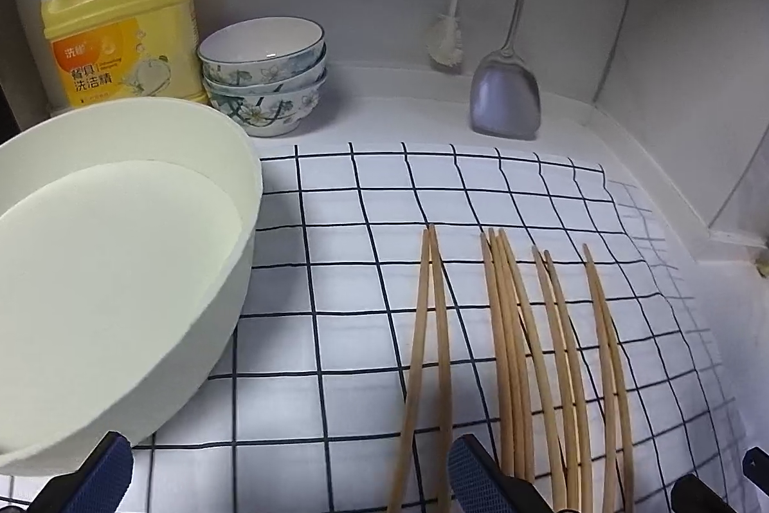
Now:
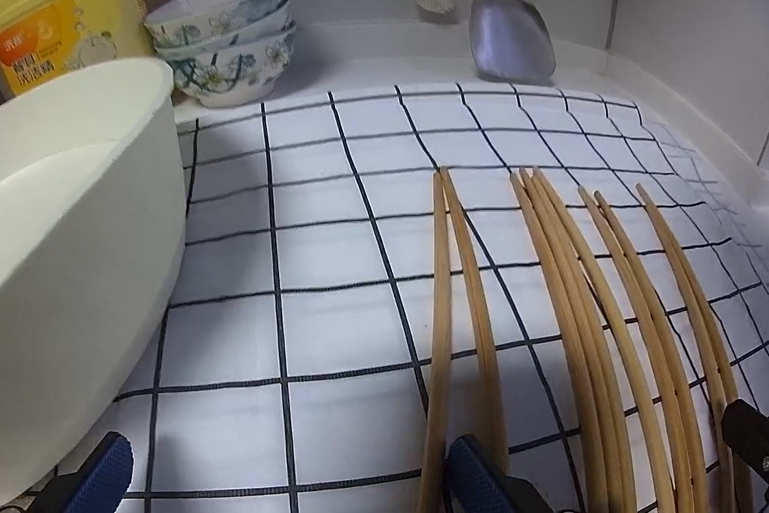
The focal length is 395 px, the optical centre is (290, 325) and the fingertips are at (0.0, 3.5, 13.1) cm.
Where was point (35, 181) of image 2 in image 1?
[99, 188]
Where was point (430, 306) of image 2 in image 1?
[412, 331]
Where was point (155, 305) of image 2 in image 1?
[235, 314]
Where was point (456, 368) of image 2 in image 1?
[425, 374]
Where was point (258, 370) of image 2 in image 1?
[302, 365]
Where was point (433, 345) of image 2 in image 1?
[412, 357]
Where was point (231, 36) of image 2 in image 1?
[276, 84]
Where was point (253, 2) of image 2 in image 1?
[298, 58]
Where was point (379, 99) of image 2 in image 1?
[389, 155]
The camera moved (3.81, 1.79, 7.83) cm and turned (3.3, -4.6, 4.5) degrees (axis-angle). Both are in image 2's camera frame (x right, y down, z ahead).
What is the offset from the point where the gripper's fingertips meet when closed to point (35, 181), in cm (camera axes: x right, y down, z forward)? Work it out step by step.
Match in image 1: (99, 188)
Lens distortion: too large to triangulate
Estimated depth: about 22.0 cm
Right of the camera: about -17.9 cm
Down from the camera: about -10.1 cm
From the fingertips = (right, down, depth) - fingertips = (-17.9, -10.1, 22.0) - (0.0, 3.5, 13.1) = (-17.9, -13.6, 8.9) cm
Between the fingers? no
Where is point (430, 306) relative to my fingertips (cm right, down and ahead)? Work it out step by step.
Match in image 1: (412, 331)
Lens distortion: small
With the camera's turn undone = (412, 331) rotated by (-3.3, 4.6, -4.5) degrees = (449, 343)
Parallax in y = 343 - 306 = 37 px
Pixels from centre = 343 - 325 = 18 px
Depth = (focal length * move down - pixels from centre * move ahead) / parallax = (395 * 1.79 - 18 * 7.83) / 37 = (707.05 - 140.94) / 37 = 566.11 / 37 = 15.3 cm
Right of the camera: about 5.6 cm
Down from the camera: about -0.8 cm
From the fingertips = (right, down, depth) - fingertips = (5.6, -0.8, 15.3) - (0.0, 3.5, 13.1) = (5.6, -4.3, 2.2) cm
Between the fingers? no
